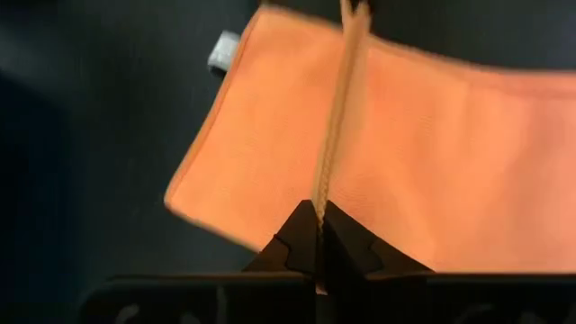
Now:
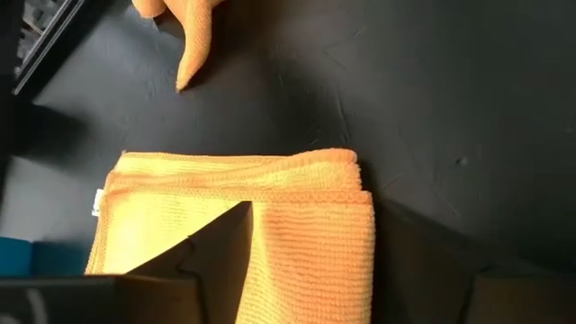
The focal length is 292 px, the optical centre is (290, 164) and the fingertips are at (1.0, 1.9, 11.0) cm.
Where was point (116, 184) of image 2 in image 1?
[258, 38]
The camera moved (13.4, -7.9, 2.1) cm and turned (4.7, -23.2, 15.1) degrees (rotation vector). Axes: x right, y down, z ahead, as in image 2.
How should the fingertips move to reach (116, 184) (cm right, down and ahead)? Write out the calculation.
In image 1: (258, 38)
Lens distortion: small
Without the rotation = (258, 38) rotated by (-4.7, 23.2, -15.1) degrees = (348, 61)
Disparity in x = 348 - 116 = 232 px
Pixels from centre = 348 - 290 = 58 px
Depth = (focal length * move right - pixels from centre * move ahead) / disparity = (292 * 13.4 - 58 * 2.1) / 232 = (3912.8 - 121.8) / 232 = 3791 / 232 = 16.3 cm
Right of the camera = (x - centre x) * depth / focal length = (116 - 290) * 16.3 / 292 = -9.7 cm
Down from the camera = (y - centre y) * depth / focal length = (184 - 164) * 16.3 / 292 = 1.1 cm
From the fingertips = (right, down, depth) - fingertips = (-9.7, 1.1, 16.3) - (1.0, 1.9, 11.0) = (-10.7, -0.8, 5.3) cm
Would closing now pinch that exact spot? no
